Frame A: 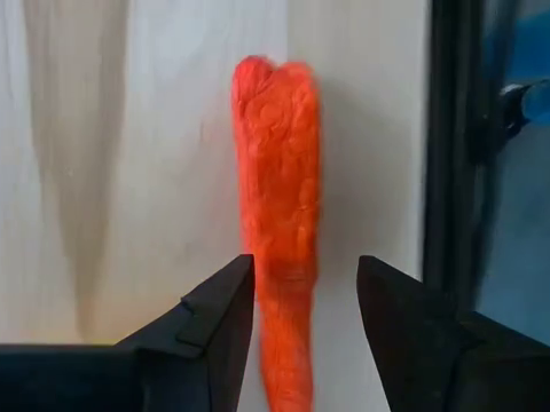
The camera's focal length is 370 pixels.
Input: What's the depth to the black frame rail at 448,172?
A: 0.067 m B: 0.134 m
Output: B: 0.134 m
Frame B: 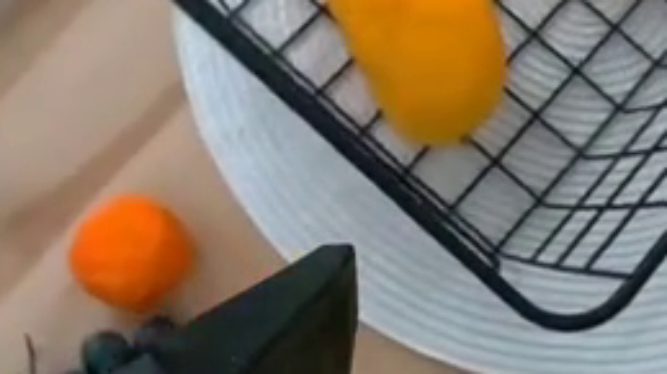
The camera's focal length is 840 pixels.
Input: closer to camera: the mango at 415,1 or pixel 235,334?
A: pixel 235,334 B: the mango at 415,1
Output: A: pixel 235,334
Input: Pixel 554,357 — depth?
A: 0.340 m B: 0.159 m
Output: A: 0.340 m
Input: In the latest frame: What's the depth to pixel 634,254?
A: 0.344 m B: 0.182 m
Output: A: 0.344 m
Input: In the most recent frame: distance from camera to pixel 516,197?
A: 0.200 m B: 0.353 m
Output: B: 0.353 m
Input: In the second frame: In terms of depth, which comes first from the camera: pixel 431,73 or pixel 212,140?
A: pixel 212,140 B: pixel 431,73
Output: B: pixel 431,73
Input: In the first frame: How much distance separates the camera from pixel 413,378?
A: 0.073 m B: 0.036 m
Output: A: 0.073 m
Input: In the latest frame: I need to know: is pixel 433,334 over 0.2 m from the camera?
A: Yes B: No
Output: A: Yes
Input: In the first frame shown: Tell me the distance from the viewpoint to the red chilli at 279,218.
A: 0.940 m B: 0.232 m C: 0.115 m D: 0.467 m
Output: C: 0.115 m
